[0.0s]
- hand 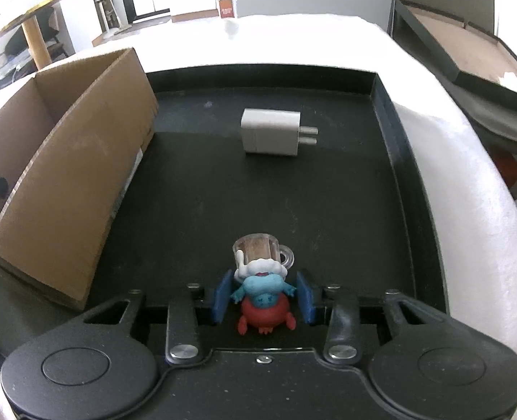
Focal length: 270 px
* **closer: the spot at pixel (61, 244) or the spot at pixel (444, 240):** spot at pixel (61, 244)
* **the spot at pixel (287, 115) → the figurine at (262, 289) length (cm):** 13.7
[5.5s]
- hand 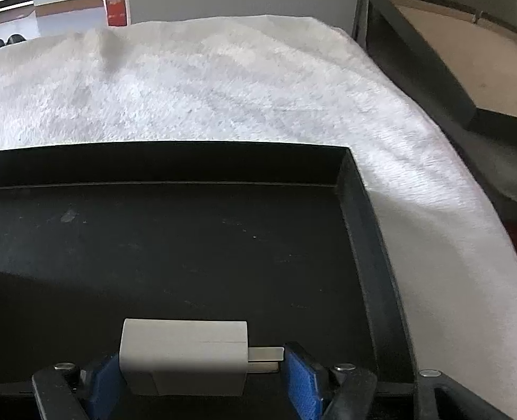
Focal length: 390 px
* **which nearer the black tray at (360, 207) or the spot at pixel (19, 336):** spot at pixel (19, 336)
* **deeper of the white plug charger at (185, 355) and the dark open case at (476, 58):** dark open case
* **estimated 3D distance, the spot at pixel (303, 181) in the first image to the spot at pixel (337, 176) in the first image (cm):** 2.8
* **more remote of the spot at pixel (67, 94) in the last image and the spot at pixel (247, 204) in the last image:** spot at pixel (67, 94) in the last image
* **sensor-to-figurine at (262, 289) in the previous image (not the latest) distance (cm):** 11.5
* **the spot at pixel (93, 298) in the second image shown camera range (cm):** 19.4
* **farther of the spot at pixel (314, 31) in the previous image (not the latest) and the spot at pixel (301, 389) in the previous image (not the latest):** spot at pixel (314, 31) in the previous image (not the latest)
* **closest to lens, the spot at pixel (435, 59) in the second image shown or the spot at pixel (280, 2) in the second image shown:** spot at pixel (435, 59) in the second image shown
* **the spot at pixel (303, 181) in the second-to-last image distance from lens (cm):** 20.4
